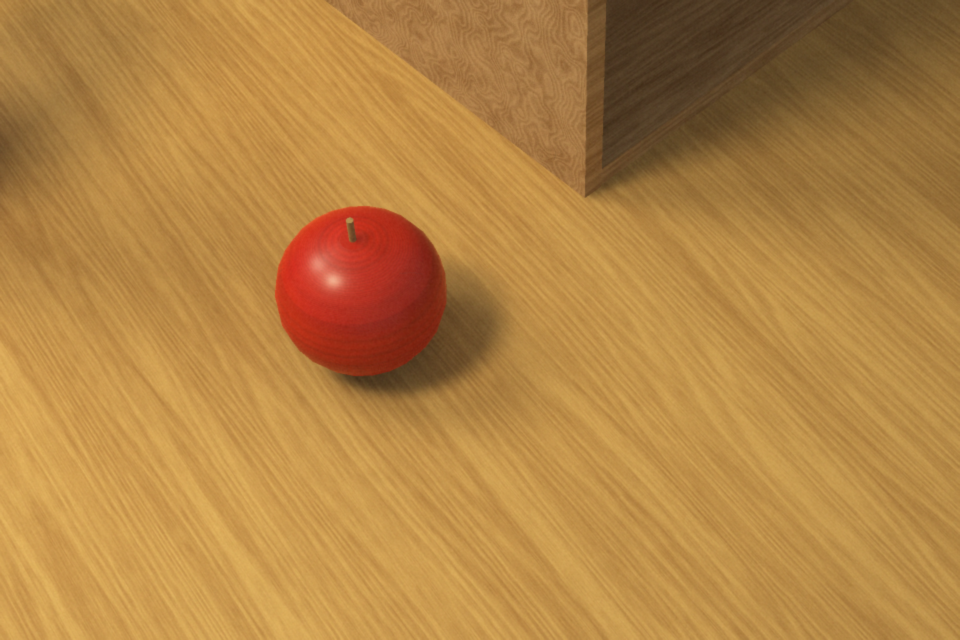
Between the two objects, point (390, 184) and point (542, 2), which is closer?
point (542, 2)

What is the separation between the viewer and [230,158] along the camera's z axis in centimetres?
64.6

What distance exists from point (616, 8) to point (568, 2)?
5.08 inches

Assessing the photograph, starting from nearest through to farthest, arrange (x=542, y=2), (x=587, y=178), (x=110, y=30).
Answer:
1. (x=542, y=2)
2. (x=587, y=178)
3. (x=110, y=30)

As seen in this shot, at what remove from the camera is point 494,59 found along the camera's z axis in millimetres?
617

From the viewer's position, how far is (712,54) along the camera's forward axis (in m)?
0.658

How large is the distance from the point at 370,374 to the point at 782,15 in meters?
0.250

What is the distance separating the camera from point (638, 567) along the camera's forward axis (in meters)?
0.524

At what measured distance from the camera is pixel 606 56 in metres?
0.660

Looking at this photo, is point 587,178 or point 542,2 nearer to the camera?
point 542,2

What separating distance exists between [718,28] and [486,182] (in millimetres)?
125

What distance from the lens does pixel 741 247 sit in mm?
606

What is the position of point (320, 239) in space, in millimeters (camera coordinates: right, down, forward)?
(-55, -28, 545)

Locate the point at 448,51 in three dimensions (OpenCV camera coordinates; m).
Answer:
(-0.013, -0.109, 0.642)

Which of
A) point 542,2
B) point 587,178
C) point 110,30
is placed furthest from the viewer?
point 110,30

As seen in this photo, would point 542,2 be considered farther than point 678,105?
No

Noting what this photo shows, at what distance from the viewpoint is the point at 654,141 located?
0.638 meters

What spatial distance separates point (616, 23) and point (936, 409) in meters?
0.221

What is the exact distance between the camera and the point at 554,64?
1.918ft

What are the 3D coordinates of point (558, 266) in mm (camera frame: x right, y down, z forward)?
(30, -20, 604)

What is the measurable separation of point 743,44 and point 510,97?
10.8 cm

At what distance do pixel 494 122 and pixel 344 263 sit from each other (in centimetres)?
13.5

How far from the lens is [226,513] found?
0.544 m
